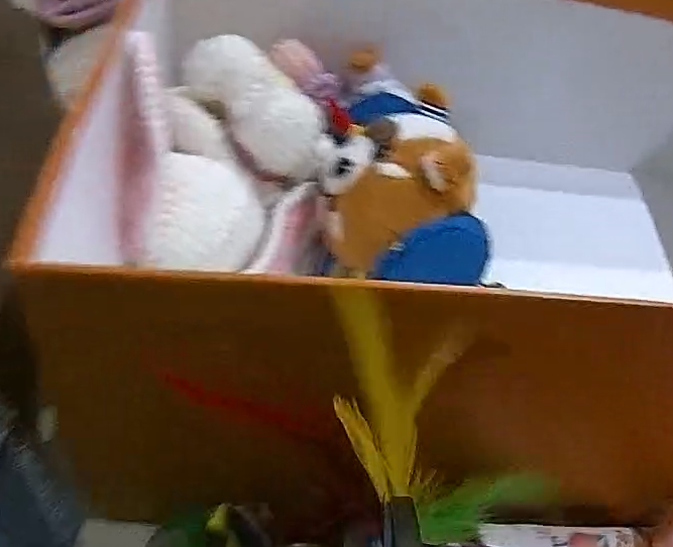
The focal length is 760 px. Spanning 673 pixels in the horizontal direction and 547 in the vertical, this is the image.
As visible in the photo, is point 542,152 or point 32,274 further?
point 542,152

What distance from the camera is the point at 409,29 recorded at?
34.2 centimetres

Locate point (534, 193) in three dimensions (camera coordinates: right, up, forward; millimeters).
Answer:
(102, 43, 381)

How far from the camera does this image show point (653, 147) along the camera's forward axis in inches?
15.32

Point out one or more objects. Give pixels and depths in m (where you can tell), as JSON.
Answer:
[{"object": "orange box", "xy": [582, 411], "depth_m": 0.195}, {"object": "feather toy", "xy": [382, 441]}]

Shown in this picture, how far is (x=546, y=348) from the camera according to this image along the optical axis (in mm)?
175

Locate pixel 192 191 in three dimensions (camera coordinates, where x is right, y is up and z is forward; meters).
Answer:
(-0.054, 0.031, 0.280)

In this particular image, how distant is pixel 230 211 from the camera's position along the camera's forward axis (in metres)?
0.286

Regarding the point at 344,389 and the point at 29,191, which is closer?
the point at 344,389

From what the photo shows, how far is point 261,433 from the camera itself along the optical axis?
199mm

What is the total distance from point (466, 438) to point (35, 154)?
242mm

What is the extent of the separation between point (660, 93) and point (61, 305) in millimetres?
321

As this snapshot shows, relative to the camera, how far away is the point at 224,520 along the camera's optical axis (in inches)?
8.82

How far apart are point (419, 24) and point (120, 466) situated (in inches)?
9.36

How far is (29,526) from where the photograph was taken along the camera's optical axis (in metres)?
0.210

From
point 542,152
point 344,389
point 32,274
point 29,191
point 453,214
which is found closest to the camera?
point 32,274

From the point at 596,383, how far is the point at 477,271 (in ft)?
0.355

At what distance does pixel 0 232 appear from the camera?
0.956ft
